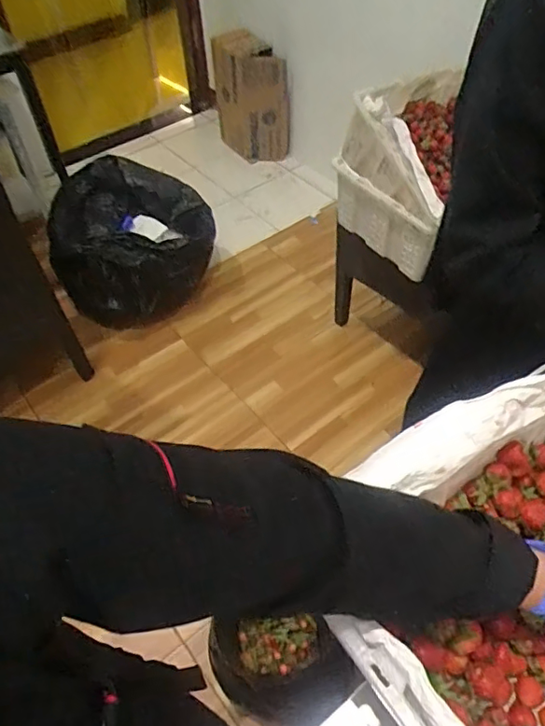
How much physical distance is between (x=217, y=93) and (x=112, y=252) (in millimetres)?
1015

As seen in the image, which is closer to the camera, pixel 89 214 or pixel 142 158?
pixel 89 214

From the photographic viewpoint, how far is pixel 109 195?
5.593 feet

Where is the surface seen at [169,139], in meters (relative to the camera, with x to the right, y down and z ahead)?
(-0.428, -0.929, 2.353)

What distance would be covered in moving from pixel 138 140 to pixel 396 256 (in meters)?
1.415

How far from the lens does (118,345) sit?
1.739 meters

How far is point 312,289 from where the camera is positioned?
1905 mm

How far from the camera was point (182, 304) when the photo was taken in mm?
1721

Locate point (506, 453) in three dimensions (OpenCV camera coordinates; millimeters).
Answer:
(241, 93, 585)

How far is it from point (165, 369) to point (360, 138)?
0.897 m

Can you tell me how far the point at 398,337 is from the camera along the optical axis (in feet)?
5.483

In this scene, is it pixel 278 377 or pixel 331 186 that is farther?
pixel 331 186

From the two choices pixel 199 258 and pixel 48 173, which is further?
pixel 48 173

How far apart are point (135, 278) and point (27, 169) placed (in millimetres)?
788

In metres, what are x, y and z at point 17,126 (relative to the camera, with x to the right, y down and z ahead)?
(-0.814, -0.755, 1.807)

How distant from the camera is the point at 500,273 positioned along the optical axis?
59.5 centimetres

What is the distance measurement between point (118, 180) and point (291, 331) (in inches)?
26.98

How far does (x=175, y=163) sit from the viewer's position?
6.732 feet

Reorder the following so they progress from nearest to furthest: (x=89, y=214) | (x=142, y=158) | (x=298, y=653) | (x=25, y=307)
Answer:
(x=298, y=653)
(x=25, y=307)
(x=89, y=214)
(x=142, y=158)

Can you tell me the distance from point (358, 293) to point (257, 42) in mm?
986

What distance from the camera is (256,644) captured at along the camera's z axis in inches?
44.33

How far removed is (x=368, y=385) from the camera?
1.650m

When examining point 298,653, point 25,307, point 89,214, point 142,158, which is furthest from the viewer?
point 142,158
